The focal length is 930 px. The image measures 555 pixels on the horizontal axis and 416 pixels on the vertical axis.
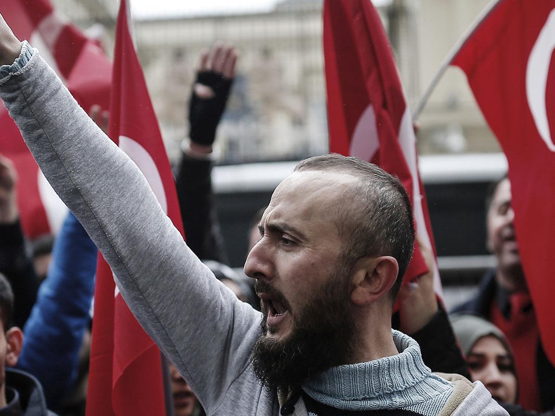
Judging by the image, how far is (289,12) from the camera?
11.6 metres

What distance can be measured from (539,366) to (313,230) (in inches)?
79.3

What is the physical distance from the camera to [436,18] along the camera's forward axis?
1225 cm

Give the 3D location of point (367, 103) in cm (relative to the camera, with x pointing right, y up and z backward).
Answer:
(28, 32, -289)

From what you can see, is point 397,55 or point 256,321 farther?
point 397,55

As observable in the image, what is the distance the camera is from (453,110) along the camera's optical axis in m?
11.8

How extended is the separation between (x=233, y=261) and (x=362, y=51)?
5.32 meters

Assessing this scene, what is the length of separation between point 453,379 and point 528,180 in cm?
136

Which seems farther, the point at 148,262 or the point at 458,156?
the point at 458,156

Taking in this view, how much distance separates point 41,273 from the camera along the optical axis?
449 centimetres

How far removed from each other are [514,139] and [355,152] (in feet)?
2.21

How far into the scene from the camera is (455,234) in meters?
7.94

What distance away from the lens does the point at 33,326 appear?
298cm

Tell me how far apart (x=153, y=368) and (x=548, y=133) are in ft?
5.15

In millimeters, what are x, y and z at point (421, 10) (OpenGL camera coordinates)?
(1858, 2549, -12261)

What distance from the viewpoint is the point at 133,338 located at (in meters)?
2.31

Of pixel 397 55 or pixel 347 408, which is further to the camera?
pixel 397 55

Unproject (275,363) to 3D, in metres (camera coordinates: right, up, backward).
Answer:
(0.00, -0.30, -1.77)

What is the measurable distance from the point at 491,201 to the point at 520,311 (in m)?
0.78

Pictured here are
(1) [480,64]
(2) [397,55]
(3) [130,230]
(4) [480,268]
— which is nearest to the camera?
(3) [130,230]

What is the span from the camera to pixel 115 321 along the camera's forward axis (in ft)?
7.73

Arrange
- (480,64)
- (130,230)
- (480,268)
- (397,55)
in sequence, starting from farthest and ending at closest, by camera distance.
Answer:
(397,55) → (480,268) → (480,64) → (130,230)

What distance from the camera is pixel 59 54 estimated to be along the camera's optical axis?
410cm
